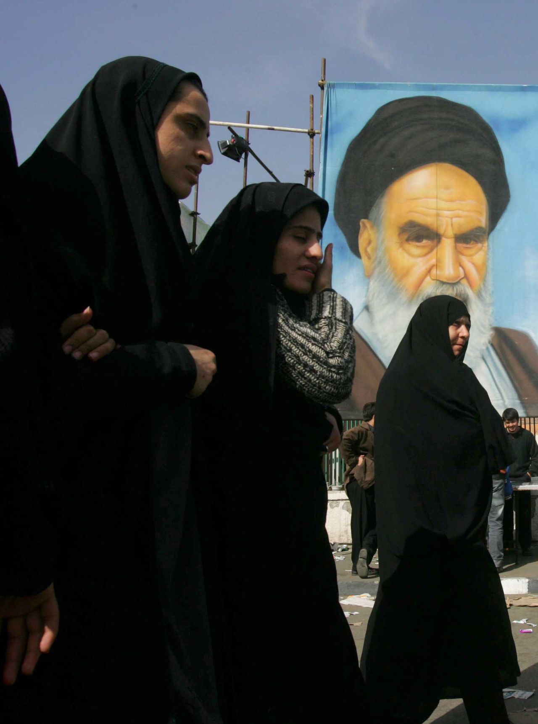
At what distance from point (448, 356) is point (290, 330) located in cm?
190

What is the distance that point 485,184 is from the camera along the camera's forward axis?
34.9 feet

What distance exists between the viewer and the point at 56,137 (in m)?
1.68

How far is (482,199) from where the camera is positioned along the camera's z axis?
1060 centimetres

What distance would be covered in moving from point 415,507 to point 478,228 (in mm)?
7721

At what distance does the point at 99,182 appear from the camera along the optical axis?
5.24ft

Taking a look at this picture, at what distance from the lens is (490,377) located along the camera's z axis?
10.2 m

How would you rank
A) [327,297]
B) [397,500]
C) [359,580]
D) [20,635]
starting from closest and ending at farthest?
[20,635]
[327,297]
[397,500]
[359,580]

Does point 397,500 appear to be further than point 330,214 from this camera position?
No

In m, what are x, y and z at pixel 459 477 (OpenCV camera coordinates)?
(0.80, 0.49, 3.49)

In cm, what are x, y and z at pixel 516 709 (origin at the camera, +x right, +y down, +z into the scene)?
(105, 147, 353)

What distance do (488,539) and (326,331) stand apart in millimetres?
6945

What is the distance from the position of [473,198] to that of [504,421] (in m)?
3.08

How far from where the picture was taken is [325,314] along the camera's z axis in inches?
83.0

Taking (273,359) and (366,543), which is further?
(366,543)

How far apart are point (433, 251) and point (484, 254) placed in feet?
2.06

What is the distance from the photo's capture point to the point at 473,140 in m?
10.8

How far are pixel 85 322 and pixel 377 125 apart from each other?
10.0 m

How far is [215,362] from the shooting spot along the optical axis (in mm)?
1699

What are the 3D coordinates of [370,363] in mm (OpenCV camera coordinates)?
(1262, 16, 10391)

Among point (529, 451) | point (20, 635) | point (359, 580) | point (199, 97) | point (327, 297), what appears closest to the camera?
point (20, 635)

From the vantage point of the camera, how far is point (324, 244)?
424 inches
